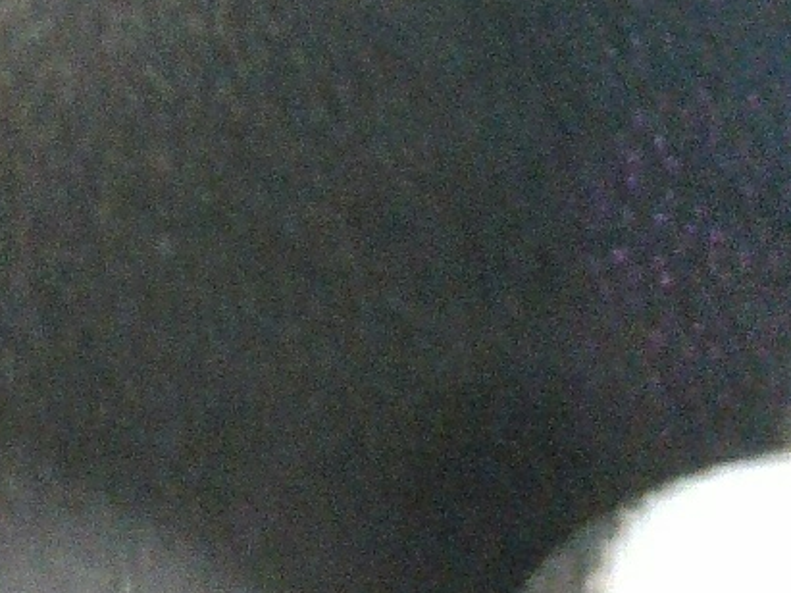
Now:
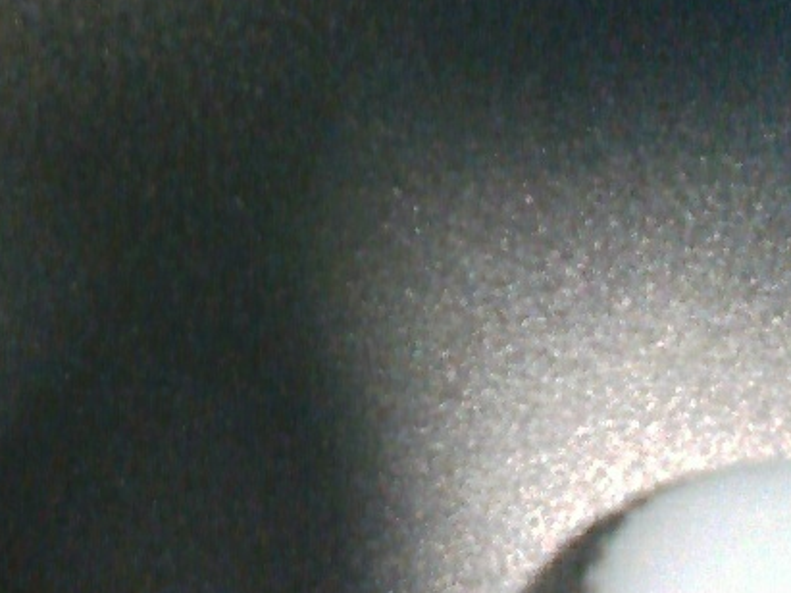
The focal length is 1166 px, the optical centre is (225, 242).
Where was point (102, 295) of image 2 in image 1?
out of view
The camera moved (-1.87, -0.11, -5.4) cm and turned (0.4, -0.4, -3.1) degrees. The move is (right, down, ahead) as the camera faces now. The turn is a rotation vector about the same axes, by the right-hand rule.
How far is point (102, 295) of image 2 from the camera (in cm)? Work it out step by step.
Match in image 1: out of view, so can't triangulate
Depth ≈ 13.2 cm
